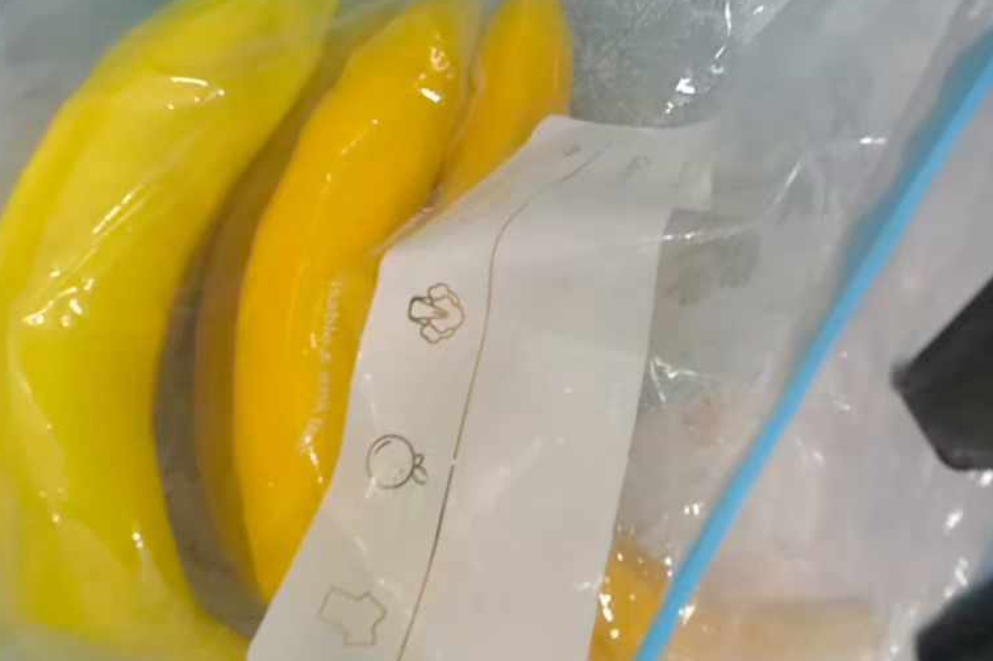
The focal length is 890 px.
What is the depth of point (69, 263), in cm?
16.2
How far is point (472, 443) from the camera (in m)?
0.158
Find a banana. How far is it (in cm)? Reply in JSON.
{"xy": [57, 338], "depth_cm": 15.9}
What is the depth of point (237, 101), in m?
0.187
